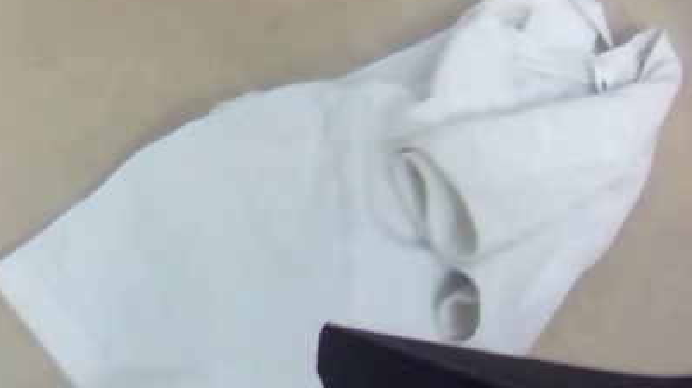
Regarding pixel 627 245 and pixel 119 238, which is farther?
pixel 627 245

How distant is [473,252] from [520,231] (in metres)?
0.03

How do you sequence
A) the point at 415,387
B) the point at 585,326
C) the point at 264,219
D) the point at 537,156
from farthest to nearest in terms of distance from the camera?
the point at 585,326 > the point at 537,156 > the point at 264,219 > the point at 415,387

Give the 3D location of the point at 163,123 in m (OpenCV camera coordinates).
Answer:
(-0.087, -0.034, 0.274)

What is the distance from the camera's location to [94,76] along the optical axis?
26.6 centimetres

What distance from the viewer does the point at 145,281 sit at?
0.26 meters

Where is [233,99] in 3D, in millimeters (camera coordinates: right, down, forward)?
(-54, -47, 288)

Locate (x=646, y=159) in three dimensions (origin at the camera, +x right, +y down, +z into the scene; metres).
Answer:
(0.194, -0.020, 0.343)

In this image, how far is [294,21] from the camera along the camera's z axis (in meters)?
0.31

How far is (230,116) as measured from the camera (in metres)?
0.26

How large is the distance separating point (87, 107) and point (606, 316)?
1.088ft

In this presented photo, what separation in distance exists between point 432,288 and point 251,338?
75mm

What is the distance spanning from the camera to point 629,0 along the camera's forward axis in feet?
1.33

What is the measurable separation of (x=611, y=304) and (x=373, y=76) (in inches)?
8.38

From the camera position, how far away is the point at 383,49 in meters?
0.32

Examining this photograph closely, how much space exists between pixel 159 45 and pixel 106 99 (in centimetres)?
3.9

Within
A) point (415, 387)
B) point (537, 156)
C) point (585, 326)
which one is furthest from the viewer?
point (585, 326)

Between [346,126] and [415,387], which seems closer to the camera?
[415,387]

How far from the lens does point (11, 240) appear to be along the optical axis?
24.2 centimetres

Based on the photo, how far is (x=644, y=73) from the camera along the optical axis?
37.0 centimetres

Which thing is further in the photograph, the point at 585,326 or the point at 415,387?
the point at 585,326

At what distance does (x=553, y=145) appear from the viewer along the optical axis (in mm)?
287
